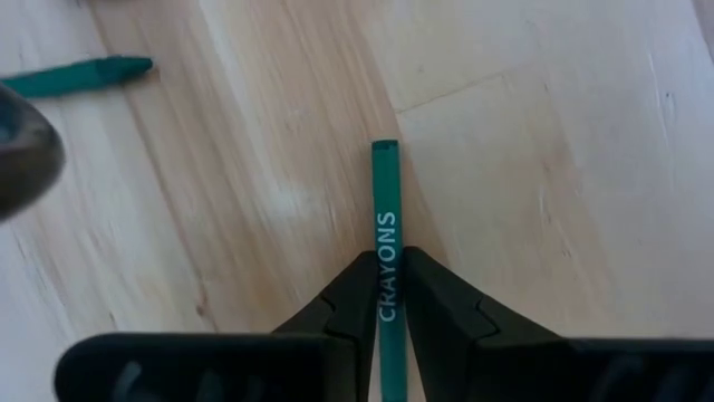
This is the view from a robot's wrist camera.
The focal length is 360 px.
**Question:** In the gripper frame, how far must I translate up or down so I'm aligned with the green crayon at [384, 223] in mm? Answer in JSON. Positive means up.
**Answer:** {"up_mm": 18}

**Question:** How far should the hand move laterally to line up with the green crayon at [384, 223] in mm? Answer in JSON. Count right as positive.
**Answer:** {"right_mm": -4}

